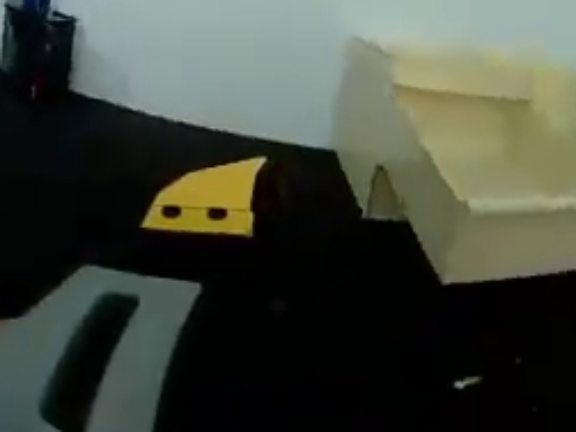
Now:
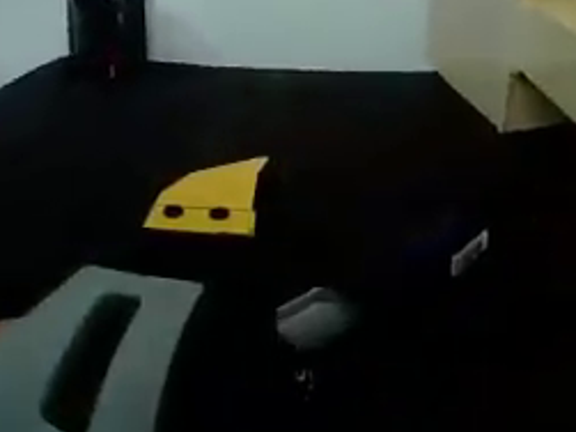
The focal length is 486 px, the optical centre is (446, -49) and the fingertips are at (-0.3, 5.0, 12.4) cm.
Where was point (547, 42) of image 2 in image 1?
[400, 142]
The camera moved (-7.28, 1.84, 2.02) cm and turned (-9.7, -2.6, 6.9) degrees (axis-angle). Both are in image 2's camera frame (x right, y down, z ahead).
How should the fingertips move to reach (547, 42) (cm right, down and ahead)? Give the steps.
In image 1: (400, 142)
Lens distortion: small
Corrected for the turn = (400, 142) rotated by (9.7, 2.6, -6.9) degrees = (441, 55)
Shift in x = 441 - 547 = -106 px
Pixels from centre = 441 - 446 = -5 px
Depth = (focal length * move right - pixels from centre * move ahead) / shift = (486 * (-7.28) - (-5) * 2.02) / (-106) = (-3538.08 - (-10.1)) / (-106) = -3527.98 / (-106) = 33.3 cm
Right of the camera ~ 7.1 cm
Down from the camera ~ 6.4 cm
From the fingertips = (right, down, depth) - fingertips = (7.1, 6.4, 33.3) - (-0.3, 5.0, 12.4) = (7.4, 1.4, 20.9) cm
Between the fingers? no
